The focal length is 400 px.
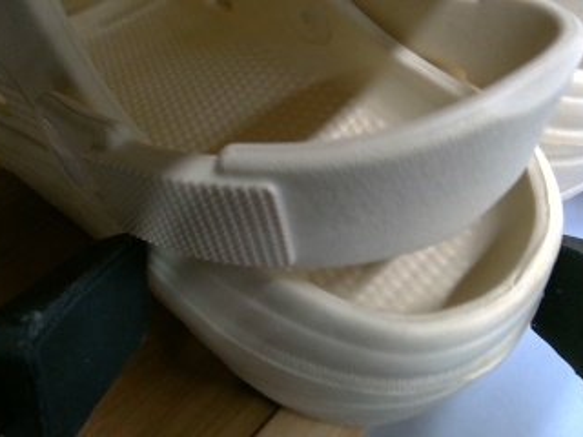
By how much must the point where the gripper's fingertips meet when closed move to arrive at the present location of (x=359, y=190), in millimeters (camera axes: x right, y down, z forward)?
(-4, -11, -59)

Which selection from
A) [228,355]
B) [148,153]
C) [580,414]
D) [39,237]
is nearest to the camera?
[148,153]

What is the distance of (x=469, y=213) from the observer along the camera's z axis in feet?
0.216

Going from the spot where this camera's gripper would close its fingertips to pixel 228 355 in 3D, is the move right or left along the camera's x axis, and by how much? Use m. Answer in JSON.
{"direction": "left", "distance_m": 0.027}

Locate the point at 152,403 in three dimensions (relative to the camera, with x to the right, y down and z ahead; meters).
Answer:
(-0.040, 0.053, 0.114)

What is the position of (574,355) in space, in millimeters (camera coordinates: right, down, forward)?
(55, 27, 75)

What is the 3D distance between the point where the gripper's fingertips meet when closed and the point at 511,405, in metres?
0.070

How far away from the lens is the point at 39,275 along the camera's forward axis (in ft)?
0.443

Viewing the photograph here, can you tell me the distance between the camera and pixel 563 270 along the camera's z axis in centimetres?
7.6

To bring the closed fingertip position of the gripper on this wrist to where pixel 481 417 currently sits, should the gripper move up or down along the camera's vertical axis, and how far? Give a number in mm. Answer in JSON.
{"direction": "down", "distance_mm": 51}

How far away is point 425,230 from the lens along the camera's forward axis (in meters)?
0.064

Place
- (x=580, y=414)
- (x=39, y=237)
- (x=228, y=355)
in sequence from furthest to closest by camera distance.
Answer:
(x=39, y=237), (x=580, y=414), (x=228, y=355)

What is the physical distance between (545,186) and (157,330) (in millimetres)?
112

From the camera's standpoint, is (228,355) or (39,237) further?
(39,237)

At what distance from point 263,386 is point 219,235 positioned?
42 millimetres

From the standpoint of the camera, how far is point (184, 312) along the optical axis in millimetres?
84

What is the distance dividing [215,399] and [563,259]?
95 millimetres

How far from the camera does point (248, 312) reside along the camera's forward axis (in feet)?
0.242

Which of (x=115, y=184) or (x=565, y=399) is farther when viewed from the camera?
(x=565, y=399)

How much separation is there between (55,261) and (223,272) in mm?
94

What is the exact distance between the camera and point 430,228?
0.064 m

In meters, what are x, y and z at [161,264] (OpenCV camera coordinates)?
(-0.026, 0.009, 0.081)

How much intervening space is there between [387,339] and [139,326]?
0.167ft

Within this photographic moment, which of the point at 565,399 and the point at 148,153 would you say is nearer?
the point at 148,153

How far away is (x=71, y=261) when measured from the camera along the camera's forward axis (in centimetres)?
7.4

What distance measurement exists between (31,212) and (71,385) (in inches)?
4.26

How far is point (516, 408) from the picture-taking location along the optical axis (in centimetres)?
11.3
